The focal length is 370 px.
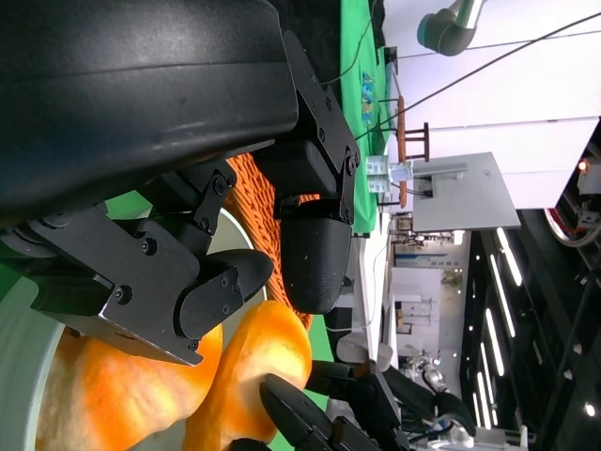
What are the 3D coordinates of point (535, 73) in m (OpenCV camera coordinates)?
(1.007, -0.669, 1.597)

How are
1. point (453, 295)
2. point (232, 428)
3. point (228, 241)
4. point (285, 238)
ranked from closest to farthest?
point (285, 238), point (232, 428), point (228, 241), point (453, 295)

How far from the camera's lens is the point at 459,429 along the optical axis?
6.430ft

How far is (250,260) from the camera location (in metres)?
0.128

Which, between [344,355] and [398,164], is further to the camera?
[344,355]

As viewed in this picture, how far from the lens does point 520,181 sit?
196.6cm

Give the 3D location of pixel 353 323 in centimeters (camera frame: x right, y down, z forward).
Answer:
(16.8, 35.1, 132.4)

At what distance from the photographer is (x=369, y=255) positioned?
49.70 inches

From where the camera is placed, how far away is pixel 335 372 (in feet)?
0.832

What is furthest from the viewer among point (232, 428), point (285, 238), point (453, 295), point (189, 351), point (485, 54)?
point (453, 295)

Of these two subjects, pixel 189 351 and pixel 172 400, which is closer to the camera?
pixel 189 351

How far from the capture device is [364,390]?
0.244 meters

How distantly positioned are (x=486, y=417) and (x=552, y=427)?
0.846m

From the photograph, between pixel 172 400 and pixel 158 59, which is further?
pixel 172 400

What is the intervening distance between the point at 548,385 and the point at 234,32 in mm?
6491

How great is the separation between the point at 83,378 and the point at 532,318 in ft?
21.054

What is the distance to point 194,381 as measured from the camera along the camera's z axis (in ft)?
0.506

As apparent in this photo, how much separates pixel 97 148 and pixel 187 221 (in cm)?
6.2

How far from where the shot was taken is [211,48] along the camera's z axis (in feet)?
0.232

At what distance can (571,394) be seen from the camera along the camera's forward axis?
4.715m

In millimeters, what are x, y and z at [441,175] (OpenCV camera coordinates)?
(531, -200, 1444)

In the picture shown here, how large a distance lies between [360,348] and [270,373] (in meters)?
1.693

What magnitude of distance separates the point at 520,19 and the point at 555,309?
4.522m
